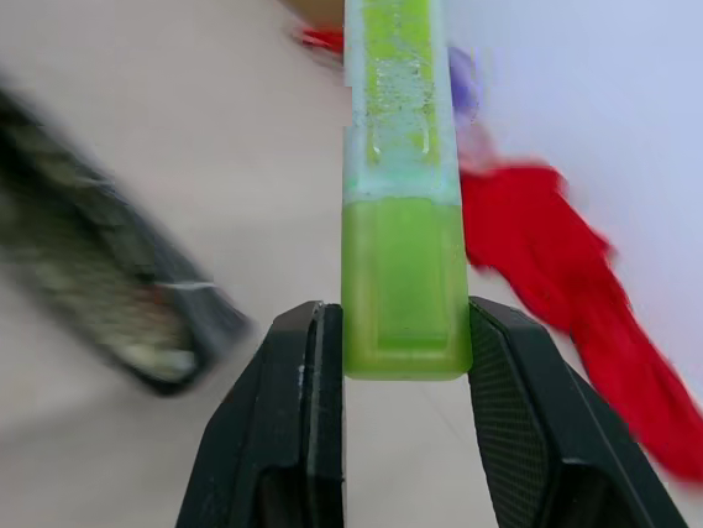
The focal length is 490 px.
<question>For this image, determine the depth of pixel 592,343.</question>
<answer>52.4 cm</answer>
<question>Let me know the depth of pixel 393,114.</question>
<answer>10.7 cm</answer>
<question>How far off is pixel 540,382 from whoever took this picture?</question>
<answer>6.7 cm</answer>
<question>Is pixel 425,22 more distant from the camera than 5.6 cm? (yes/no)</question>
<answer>yes</answer>
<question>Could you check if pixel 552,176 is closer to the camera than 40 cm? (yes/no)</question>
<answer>no</answer>
